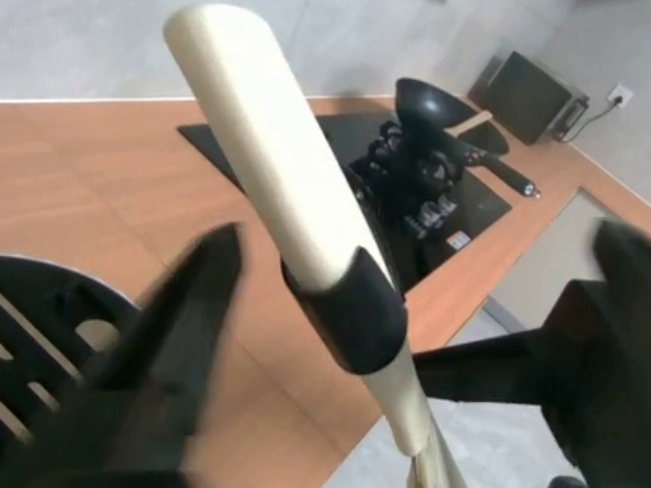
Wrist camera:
**More than 0.9 m between the camera and the surface at (104, 14)?**
no

**For this image, determine the depth of the surface at (100, 222).**
I'd say 0.557 m.

**Range to the surface at (11, 95)?**
It's about 0.646 m away.

**From the surface at (100, 222), how far is the surface at (82, 167)?**
Somewhere around 0.093 m.

**What is the distance between the camera and the surface at (326, 395)?**
Maybe 0.527 m.

**Which is more close to camera, the surface at (478, 33) or the surface at (155, 36)?**
That would be the surface at (155, 36).

**If you stretched a string from the surface at (11, 95) straight to the surface at (155, 36), how long would it be?**
About 0.206 m apart.

